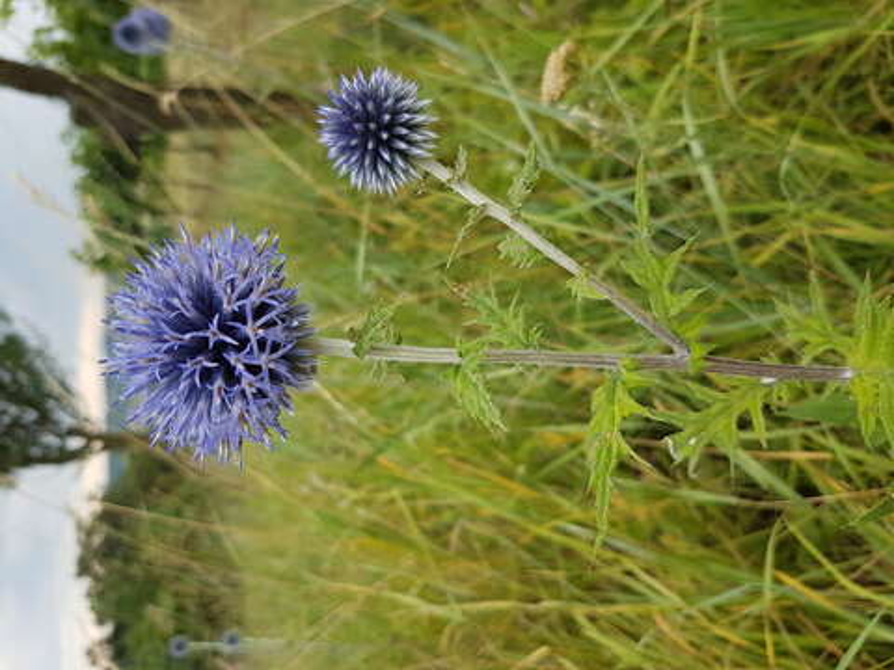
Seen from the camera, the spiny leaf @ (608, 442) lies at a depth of 22.9cm.
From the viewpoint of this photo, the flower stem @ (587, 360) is 23.4cm away.
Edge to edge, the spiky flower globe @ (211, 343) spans 4.7cm.
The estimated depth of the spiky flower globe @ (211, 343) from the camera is 25.1cm.
